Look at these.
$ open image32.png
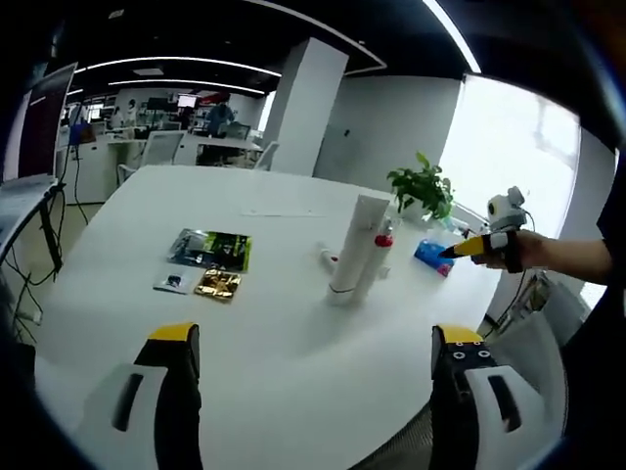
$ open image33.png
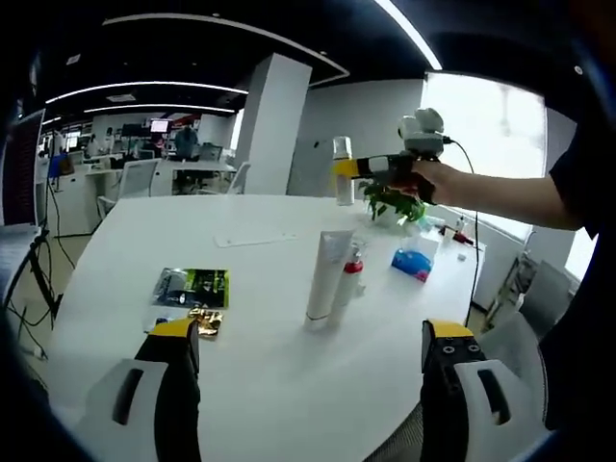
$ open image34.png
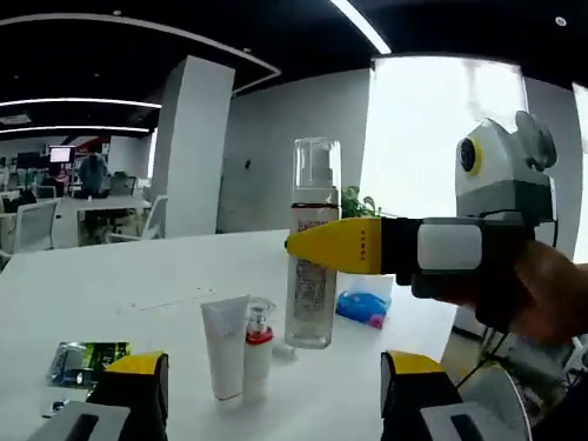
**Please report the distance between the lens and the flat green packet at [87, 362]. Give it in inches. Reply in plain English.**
Depth: 10 in.

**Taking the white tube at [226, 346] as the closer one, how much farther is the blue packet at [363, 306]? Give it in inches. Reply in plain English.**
That's about 13 in.

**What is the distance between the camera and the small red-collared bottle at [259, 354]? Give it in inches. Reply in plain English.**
The small red-collared bottle at [259, 354] sits about 11 in away.

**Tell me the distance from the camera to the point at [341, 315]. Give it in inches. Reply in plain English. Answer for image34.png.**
I'd estimate 24 in.

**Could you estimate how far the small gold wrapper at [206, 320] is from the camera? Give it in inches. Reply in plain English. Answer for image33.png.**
About 11 in.

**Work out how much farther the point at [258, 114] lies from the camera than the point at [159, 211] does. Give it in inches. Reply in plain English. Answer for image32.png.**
190 in.

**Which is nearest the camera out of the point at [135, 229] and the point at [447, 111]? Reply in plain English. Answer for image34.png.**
The point at [447, 111] sits closer.

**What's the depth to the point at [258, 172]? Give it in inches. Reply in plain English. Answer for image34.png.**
The camera is 141 in from the point at [258, 172].

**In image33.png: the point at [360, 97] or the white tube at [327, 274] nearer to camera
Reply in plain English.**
The white tube at [327, 274] is the nearer one.

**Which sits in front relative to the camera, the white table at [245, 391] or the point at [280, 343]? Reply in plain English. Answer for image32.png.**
The white table at [245, 391] is in front.

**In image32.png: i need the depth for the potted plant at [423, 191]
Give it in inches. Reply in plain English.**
It's about 37 in away.

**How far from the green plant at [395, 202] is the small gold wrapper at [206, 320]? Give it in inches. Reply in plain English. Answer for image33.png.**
approx 39 in

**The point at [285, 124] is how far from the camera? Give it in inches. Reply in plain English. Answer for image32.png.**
The point at [285, 124] sits about 103 in away.

